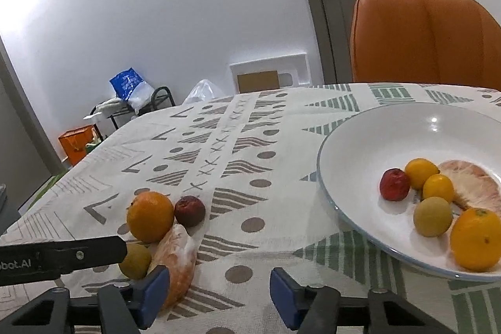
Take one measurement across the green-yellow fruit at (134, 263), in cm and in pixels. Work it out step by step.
Actual span ≈ 2.6 cm
Edge pixels: (129, 277), (142, 245)
Span in pixels = √((142 − 129)² + (277 − 245)²) = 35 px
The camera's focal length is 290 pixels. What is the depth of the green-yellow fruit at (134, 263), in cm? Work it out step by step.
Depth = focal length × actual span / span in pixels = 290 × 2.6 / 35 = 21.5 cm
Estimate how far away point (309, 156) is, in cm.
26.9
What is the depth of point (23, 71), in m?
2.025
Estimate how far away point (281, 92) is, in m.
0.439
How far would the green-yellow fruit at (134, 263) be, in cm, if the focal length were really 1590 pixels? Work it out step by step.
Depth = focal length × actual span / span in pixels = 1590 × 2.6 / 35 = 118.1 cm
